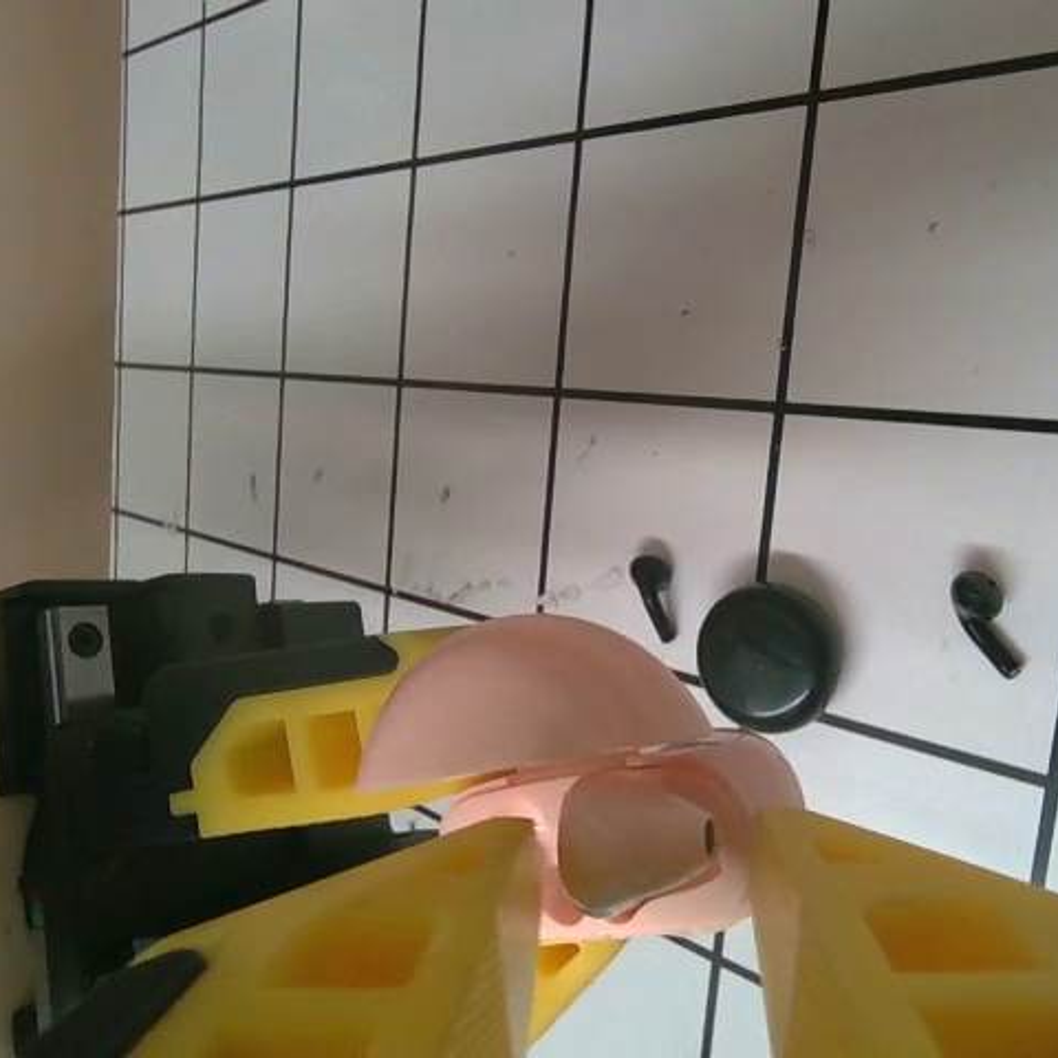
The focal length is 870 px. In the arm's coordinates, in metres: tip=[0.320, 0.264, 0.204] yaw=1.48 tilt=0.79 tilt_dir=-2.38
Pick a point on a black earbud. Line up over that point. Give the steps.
Black earbud: pixel (975, 596)
Going straight down, the gripper lands at: (651, 856)
Offset right in the image ≈ -0.018 m (as if seen from straight overhead; perspective puts the point's pixel right of the landing spot)
Offset up in the image ≈ 0.019 m
Image right, in the arm's axes = (cos(yaw), sin(yaw)) = (cos(1.48), sin(1.48)) = (0.091, 0.996)
Image up, in the arm's axes = (-sin(yaw), cos(yaw)) = (-0.996, 0.091)
Move = offset right × image right + offset up × image up = -0.018 × (0.091, 0.996) + 0.019 × (-0.996, 0.091) = (-0.021, -0.016) m
Target = tip + move = (0.320, 0.264) + (-0.021, -0.016) = (0.299, 0.248) m
Distance to move = √((-0.021)² + (-0.016)²) = 0.026 m
Lined up to begin with (within 0.02 m)? 0.026 ≥ 0.02, so no
